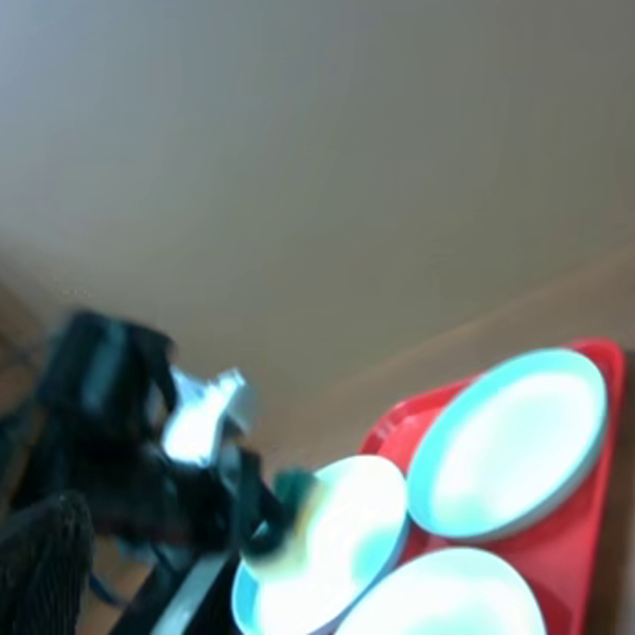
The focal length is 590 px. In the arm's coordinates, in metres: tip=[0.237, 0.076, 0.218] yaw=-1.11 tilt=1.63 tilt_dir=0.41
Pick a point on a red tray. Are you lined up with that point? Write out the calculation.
Red tray: at (550, 551)
Spot straight below the gripper: below the picture
Error right in the picture ≈ -0.050 m
Error up in the picture ≈ 0.214 m
Picture right, in the arm's axes = (cos(yaw), sin(yaw)) = (cos(-1.11), sin(-1.11)) = (0.445, -0.896)
Picture up, in the arm's axes = (-sin(yaw), cos(yaw)) = (0.896, 0.445)
Move = error right × picture right + error up × picture up = -0.050 × (0.445, -0.896) + 0.214 × (0.896, 0.445) = (0.169, 0.140) m
Goal = tip + move = (0.237, 0.076) + (0.169, 0.140) = (0.406, 0.216) m
Length of the move = √(0.169² + 0.140²) = 0.219 m
Lined up (within 0.02 m)? 0.219 ≥ 0.02, so no
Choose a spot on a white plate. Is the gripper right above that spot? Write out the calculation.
White plate: at (510, 449)
Spot straight below the gripper: below the picture
Error right in the picture ≈ -0.051 m
Error up in the picture ≈ 0.324 m
Picture right, in the arm's axes = (cos(yaw), sin(yaw)) = (cos(-1.11), sin(-1.11)) = (0.445, -0.896)
Picture up, in the arm's axes = (-sin(yaw), cos(yaw)) = (0.896, 0.445)
Move = error right × picture right + error up × picture up = -0.051 × (0.445, -0.896) + 0.324 × (0.896, 0.445) = (0.268, 0.190) m
Goal = tip + move = (0.237, 0.076) + (0.268, 0.190) = (0.505, 0.266) m
Length of the move = √(0.268² + 0.190²) = 0.329 m
Lined up (within 0.02 m)? 0.329 ≥ 0.02, so no
